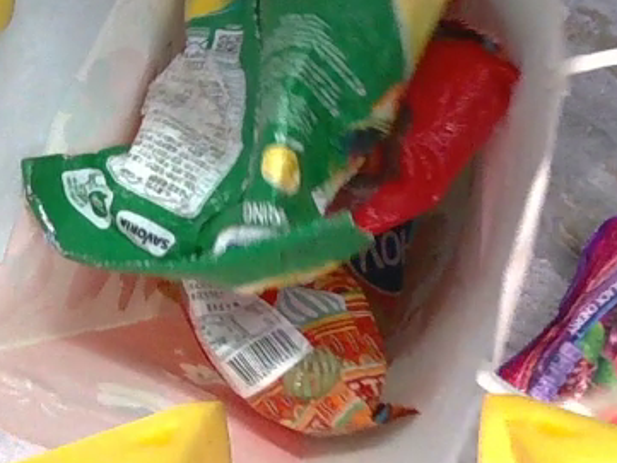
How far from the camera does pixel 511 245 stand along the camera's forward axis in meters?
0.16

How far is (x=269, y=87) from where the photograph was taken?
0.18 metres

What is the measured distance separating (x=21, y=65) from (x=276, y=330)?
4.56 inches

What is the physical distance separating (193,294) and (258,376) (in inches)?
1.44

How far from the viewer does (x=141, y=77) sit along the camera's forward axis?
0.790ft

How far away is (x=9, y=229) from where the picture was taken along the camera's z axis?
0.701 feet

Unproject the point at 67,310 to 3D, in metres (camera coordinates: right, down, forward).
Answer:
(-0.087, 0.028, 0.251)

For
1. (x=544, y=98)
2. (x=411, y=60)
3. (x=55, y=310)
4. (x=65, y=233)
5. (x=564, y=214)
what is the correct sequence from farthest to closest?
(x=564, y=214) > (x=55, y=310) > (x=65, y=233) > (x=411, y=60) > (x=544, y=98)

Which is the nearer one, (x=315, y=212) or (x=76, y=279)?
(x=315, y=212)

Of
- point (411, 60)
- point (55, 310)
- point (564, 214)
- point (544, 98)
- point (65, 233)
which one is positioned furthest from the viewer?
point (564, 214)

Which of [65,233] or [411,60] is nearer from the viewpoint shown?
[411,60]

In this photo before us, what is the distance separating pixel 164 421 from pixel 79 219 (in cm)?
13.9

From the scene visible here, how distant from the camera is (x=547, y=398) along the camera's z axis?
1.230ft

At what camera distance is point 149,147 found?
0.728 feet

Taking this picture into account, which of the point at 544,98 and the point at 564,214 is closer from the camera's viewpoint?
the point at 544,98

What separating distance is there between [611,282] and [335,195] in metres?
0.21

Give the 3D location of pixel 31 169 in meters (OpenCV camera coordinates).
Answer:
(-0.087, -0.020, 0.213)

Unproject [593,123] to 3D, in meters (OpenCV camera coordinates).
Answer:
(0.178, -0.067, 0.402)

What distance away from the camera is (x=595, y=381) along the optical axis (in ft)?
1.19

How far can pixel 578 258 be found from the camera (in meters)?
0.40

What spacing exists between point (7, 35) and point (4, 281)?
77mm

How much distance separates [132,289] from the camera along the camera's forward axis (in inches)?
11.42

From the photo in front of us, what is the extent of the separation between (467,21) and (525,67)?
34 millimetres
